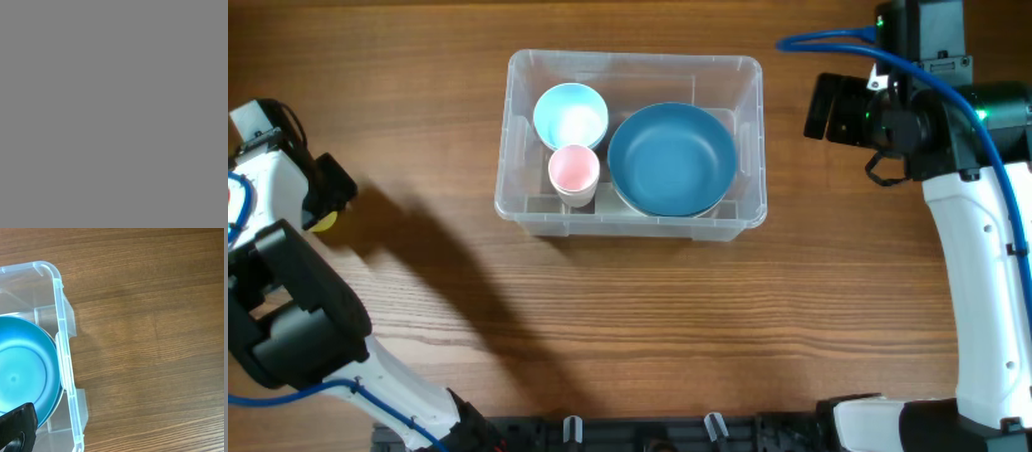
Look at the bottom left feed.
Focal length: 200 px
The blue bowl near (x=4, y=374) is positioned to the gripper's left.
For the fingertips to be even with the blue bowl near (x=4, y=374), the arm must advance 22.5 cm.
